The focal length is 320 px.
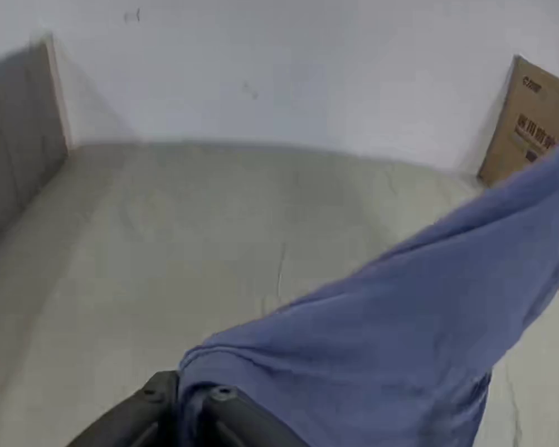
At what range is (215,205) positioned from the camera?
0.703 metres

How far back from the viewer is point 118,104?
32.60 inches

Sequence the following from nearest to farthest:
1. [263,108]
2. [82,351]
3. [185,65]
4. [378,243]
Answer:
[82,351], [378,243], [185,65], [263,108]

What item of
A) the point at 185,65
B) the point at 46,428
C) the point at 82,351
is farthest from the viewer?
the point at 185,65

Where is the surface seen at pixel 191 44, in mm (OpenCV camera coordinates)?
(-210, -496, 764)

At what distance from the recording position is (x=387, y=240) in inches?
27.67

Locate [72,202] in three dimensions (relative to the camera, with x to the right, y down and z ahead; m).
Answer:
(-0.487, -0.058, 0.641)

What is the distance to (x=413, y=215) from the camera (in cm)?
80.4

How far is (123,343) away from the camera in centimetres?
40.3

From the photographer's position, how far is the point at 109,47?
719 millimetres

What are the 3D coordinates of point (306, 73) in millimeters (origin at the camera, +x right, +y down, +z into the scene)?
(99, -425, 863)

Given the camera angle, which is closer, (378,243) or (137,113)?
(378,243)

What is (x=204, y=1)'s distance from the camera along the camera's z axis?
0.699m

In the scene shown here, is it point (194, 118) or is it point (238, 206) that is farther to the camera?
point (194, 118)

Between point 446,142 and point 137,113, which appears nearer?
point 137,113

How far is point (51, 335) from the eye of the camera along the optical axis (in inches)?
14.86

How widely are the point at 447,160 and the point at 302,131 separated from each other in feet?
1.866

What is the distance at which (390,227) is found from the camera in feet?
2.440

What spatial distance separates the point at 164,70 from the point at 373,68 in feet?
1.991

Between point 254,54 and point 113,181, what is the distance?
1.705 ft

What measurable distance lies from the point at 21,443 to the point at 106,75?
0.921m

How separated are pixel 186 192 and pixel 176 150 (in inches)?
9.12

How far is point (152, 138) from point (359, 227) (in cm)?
66.0
